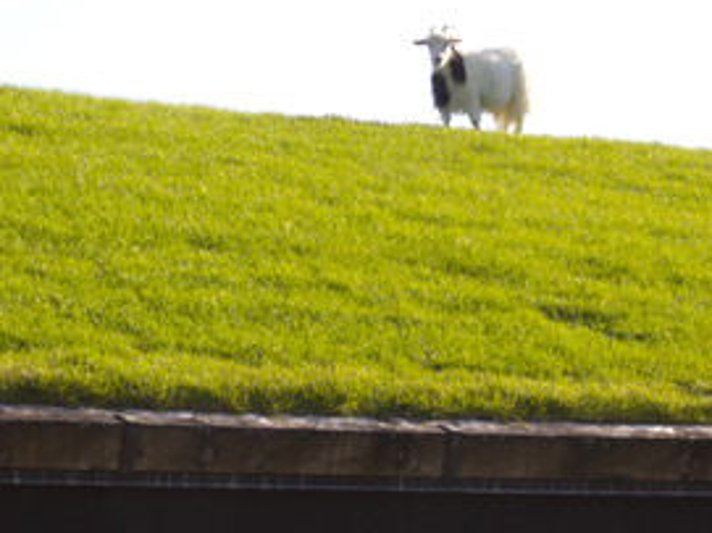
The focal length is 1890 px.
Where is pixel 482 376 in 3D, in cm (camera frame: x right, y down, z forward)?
(52, 46, 786)

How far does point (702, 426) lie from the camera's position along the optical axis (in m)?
7.02

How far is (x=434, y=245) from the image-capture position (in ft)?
36.1

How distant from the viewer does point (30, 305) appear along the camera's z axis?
8225mm

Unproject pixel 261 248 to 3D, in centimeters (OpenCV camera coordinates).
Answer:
(-51, -10, 1017)

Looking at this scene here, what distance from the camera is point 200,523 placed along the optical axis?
582cm

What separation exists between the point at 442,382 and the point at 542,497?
1.45 meters

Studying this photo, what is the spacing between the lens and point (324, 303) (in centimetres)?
896

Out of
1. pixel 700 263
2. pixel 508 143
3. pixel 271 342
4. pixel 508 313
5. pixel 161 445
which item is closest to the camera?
pixel 161 445

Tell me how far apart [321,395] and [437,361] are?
1143mm

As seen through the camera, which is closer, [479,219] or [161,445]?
[161,445]

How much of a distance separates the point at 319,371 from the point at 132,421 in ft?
6.06

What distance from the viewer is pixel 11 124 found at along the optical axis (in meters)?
13.9

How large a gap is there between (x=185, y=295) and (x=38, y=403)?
7.38 feet

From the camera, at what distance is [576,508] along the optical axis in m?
6.29

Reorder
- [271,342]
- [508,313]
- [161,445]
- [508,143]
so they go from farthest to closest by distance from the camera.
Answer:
[508,143], [508,313], [271,342], [161,445]

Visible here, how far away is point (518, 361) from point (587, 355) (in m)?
0.40

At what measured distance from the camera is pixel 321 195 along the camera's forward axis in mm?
12310

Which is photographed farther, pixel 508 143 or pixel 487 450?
pixel 508 143

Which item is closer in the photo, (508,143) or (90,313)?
(90,313)

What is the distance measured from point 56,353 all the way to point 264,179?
5.32m

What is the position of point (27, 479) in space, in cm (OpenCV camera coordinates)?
(-98, 63, 560)

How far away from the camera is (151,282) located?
9.00 meters
